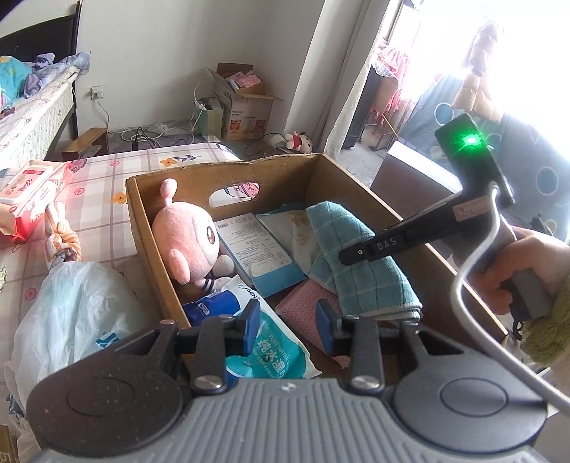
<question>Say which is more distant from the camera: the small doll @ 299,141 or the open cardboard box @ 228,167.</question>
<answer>the small doll</answer>
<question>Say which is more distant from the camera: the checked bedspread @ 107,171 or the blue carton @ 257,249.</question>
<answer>the checked bedspread</answer>
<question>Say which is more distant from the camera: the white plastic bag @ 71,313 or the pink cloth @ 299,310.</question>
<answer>the pink cloth</answer>
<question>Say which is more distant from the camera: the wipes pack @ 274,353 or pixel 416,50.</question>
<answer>pixel 416,50</answer>
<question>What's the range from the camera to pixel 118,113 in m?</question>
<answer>about 1.382 m</answer>
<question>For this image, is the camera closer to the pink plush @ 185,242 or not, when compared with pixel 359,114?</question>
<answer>yes</answer>
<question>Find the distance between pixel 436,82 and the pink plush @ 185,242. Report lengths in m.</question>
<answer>about 2.516 m</answer>
